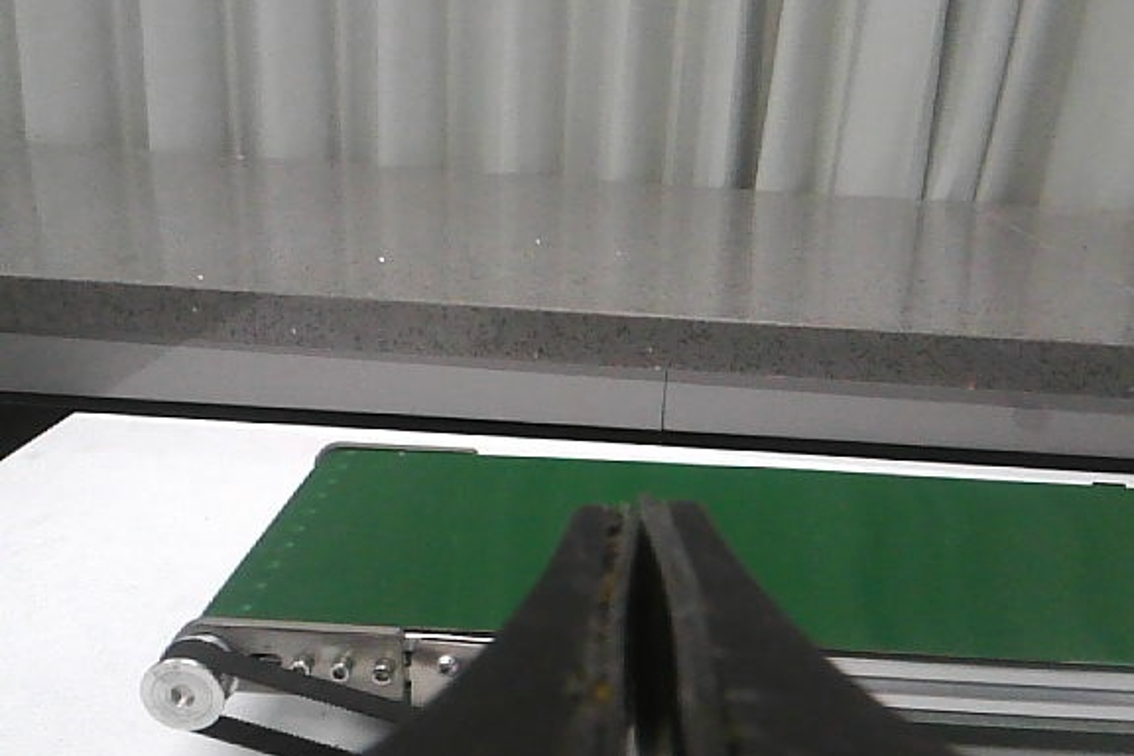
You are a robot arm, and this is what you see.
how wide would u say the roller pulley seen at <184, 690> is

About 0.028 meters

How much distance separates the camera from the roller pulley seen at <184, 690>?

About 0.321 meters

